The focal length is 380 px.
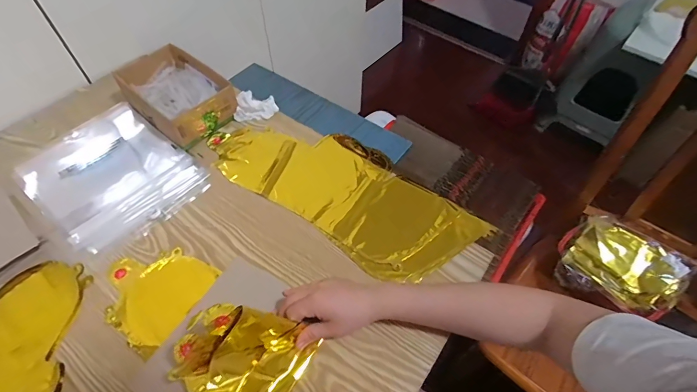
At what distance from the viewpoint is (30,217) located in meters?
0.553

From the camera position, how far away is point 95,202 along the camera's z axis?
58.6cm

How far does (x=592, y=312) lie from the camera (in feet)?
1.320

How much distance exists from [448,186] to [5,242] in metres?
0.827

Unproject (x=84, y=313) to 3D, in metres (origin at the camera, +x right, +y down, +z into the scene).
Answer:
(-0.337, 0.151, 0.480)

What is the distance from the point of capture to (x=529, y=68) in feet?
5.952

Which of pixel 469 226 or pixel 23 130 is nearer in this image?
pixel 469 226

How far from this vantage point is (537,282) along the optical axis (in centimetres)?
96.2

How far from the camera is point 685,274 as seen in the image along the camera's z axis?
33.06 inches

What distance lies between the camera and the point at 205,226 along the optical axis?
1.839 ft

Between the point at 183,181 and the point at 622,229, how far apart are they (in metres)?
0.986

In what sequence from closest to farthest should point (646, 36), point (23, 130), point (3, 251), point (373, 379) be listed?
point (373, 379)
point (3, 251)
point (23, 130)
point (646, 36)

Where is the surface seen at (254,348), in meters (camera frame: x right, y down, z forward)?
(-0.109, 0.177, 0.435)

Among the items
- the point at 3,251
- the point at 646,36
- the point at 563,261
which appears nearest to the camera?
the point at 3,251

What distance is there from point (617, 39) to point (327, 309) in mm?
1789

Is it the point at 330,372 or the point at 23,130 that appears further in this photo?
the point at 23,130

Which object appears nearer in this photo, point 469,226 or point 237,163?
point 469,226

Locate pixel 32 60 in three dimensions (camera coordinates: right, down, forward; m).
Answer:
(-0.563, -0.242, 0.671)

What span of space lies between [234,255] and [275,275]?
0.217 ft

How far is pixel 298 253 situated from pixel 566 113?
1.756 m

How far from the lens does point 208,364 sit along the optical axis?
41.2cm

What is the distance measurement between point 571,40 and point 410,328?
1.651 m

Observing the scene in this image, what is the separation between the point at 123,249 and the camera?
20.90 inches
